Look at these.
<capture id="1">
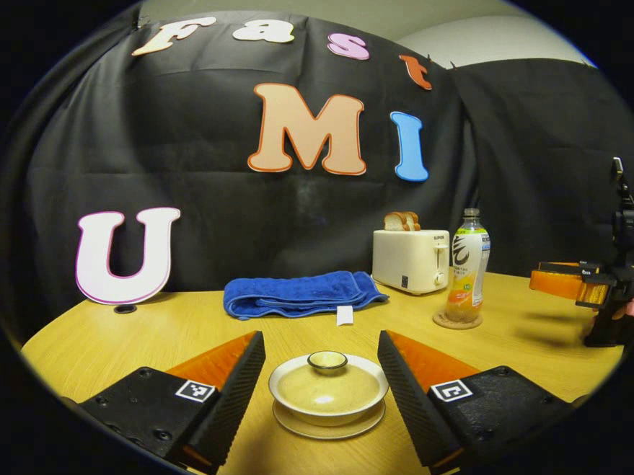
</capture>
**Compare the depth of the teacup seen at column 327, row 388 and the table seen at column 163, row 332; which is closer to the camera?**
Of the teacup seen at column 327, row 388 and the table seen at column 163, row 332, the camera is closer to the teacup.

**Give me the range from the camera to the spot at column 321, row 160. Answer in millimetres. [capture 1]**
The estimated depth of the spot at column 321, row 160 from the camera is 612 mm.

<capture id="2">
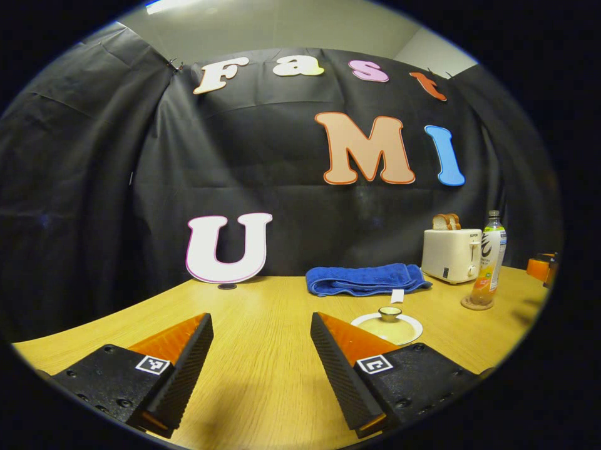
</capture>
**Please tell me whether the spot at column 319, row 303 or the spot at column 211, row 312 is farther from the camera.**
Ranking the spot at column 319, row 303 and the spot at column 211, row 312 by depth, the farther comes out as the spot at column 319, row 303.

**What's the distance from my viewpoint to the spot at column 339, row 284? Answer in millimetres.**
The spot at column 339, row 284 appears at a camera distance of 468 mm.

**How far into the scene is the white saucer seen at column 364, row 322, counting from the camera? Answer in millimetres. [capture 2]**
The estimated depth of the white saucer seen at column 364, row 322 from the camera is 277 mm.

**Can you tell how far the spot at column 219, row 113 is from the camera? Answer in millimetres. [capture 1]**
The spot at column 219, row 113 has a depth from the camera of 503 mm.

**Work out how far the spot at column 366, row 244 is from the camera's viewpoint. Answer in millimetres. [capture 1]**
The spot at column 366, row 244 appears at a camera distance of 686 mm.

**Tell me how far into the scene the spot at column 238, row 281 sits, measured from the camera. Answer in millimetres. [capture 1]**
Along the camera's viewing axis, the spot at column 238, row 281 is 510 mm out.

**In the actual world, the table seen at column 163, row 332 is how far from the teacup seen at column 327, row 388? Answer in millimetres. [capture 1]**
The 3D distance between the table seen at column 163, row 332 and the teacup seen at column 327, row 388 comes to 301 mm.

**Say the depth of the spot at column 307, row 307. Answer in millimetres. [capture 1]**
Looking through the camera, the spot at column 307, row 307 is about 405 mm away.

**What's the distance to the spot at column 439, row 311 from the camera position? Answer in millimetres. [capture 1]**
The estimated depth of the spot at column 439, row 311 from the camera is 361 mm.

